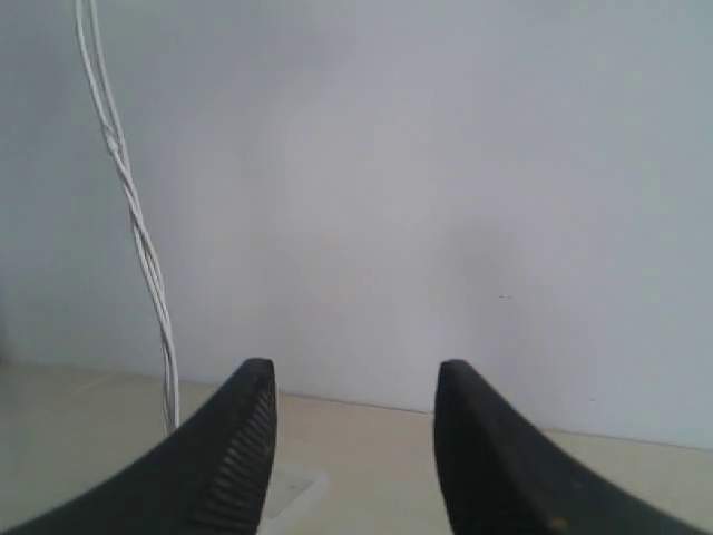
1. How far from the camera would you say the spot at pixel column 695, row 188 is in mm? Just the number.
553
2. What's nearer the camera in this picture, the spot at pixel column 325, row 376 or the spot at pixel column 468, row 250?
spot at pixel column 468, row 250
3. Report the depth value at the spot at pixel column 23, row 245. In mm, please. Just the number.
1197
4. So how far away from us is the spot at pixel column 447, row 94 in this picture in mm? Just the number.
657
5. which one closer to camera, the spot at pixel column 508, row 365 or the spot at pixel column 655, row 236?
spot at pixel column 655, row 236
6. For the log: distance between the spot at pixel column 325, row 376 and the spot at pixel column 655, row 236 in mm? Just the number.
509
